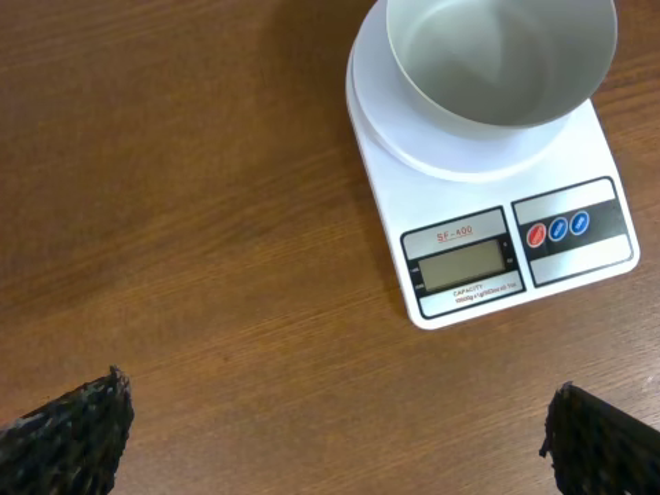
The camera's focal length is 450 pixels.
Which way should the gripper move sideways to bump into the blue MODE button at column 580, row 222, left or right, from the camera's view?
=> right
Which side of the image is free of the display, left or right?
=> left
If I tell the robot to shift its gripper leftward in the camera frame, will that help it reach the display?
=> no
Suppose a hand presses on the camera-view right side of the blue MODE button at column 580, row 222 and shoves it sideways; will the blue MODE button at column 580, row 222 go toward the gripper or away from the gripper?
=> toward the gripper
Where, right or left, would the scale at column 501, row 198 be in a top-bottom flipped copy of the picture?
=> right
